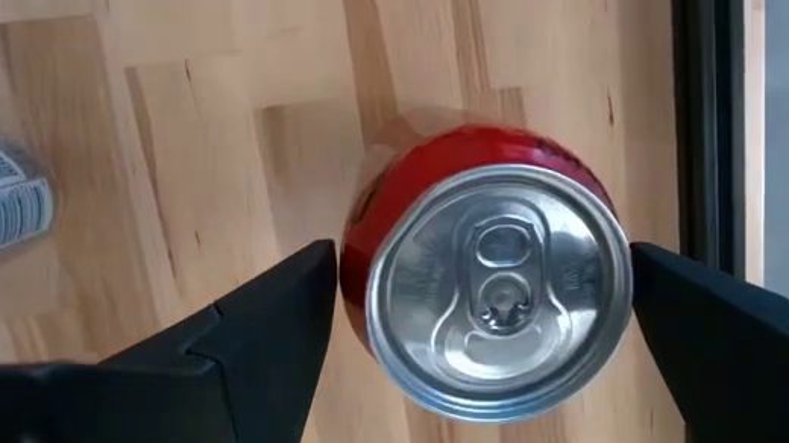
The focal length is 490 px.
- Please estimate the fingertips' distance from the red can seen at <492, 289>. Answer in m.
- Around 0.015 m
